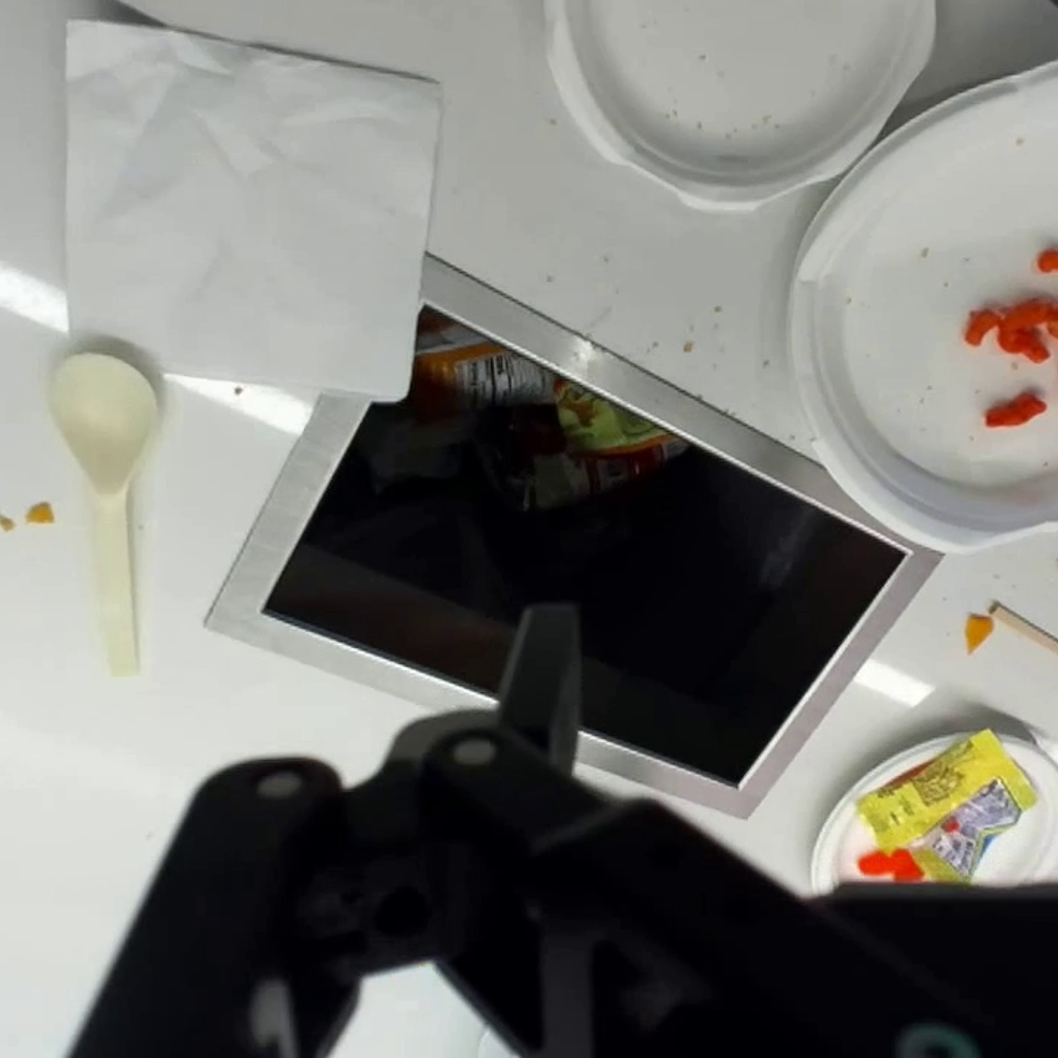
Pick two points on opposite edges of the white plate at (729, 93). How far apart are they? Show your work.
Actual size ≈ 12.5 cm
Edge pixels: (566, 105), (895, 105)
Size in the image = 895 - 566 = 329 px
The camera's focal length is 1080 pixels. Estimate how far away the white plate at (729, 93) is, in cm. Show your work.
Depth = focal length × actual size / size in the image = 1080 × 12.5 / 329 = 41.0 cm
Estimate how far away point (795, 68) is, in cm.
40.6
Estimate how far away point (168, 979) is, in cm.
8.3
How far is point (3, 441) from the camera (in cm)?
40.6
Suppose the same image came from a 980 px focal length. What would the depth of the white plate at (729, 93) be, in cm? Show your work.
Depth = focal length × actual size / size in the image = 980 × 12.5 / 329 = 37.2 cm
